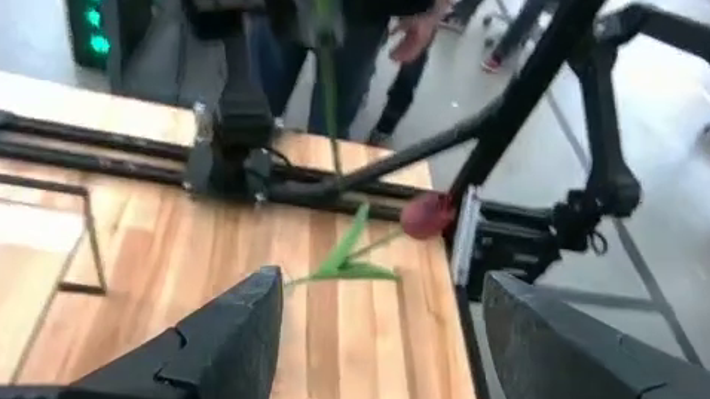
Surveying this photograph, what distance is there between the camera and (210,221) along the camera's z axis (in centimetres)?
69.4

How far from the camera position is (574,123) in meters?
3.096

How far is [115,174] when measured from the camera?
2.293 feet

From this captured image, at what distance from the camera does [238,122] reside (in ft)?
2.084

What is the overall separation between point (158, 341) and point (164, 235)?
63.1 centimetres

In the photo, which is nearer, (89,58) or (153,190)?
(153,190)

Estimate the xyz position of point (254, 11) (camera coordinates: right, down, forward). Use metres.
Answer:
(-0.074, -0.140, 0.358)

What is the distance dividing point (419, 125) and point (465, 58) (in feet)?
3.210

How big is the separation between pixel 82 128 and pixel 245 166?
0.849 ft

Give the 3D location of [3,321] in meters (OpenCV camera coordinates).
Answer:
(-0.288, 0.100, 0.382)

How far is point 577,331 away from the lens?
0.247 feet

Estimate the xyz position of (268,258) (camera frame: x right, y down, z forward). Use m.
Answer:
(-0.123, 0.084, 0.678)

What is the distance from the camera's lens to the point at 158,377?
5.9 cm

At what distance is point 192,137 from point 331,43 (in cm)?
54.2

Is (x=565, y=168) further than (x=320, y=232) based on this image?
Yes

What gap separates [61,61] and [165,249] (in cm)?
185.4

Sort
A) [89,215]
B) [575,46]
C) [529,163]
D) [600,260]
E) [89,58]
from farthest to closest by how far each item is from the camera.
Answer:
[529,163] > [600,260] > [89,58] > [575,46] > [89,215]

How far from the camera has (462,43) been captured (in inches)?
132.15

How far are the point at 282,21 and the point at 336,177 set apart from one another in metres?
0.408

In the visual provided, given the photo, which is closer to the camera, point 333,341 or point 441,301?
point 333,341

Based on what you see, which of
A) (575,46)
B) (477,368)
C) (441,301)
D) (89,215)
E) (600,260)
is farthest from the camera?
(600,260)

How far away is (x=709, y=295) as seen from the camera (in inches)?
90.47

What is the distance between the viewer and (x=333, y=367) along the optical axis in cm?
59.5
